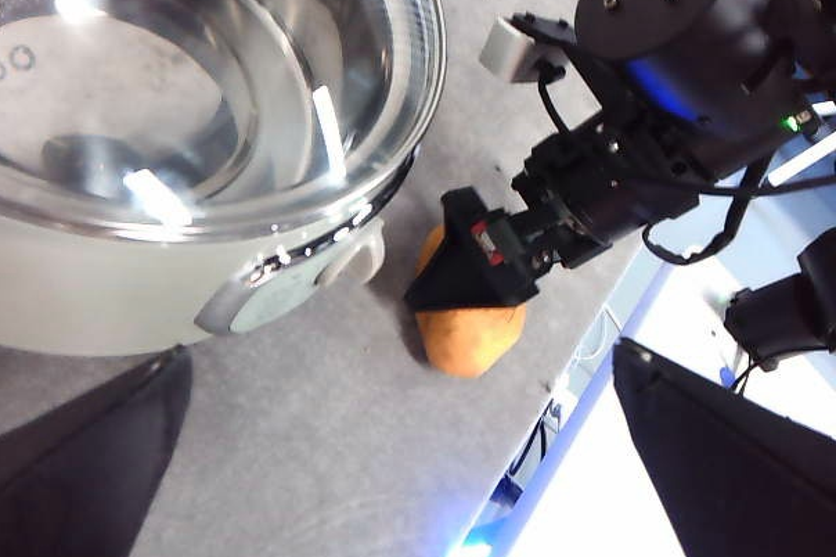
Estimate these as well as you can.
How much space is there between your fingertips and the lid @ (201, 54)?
27 cm in a straight line.
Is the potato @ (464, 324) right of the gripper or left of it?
Right!
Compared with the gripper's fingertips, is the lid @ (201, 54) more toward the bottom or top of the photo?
The lid @ (201, 54) is closer to the top edge than the gripper's fingertips.
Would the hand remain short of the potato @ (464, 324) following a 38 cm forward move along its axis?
no
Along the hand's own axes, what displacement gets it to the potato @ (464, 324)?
It's 3 cm right, 10 cm down and 19 cm forward in the gripper's frame.
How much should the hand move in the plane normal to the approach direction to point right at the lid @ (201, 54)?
In the gripper's frame, pointing the fingers straight at the lid @ (201, 54) calls for a shift of 11 cm left and 4 cm up.
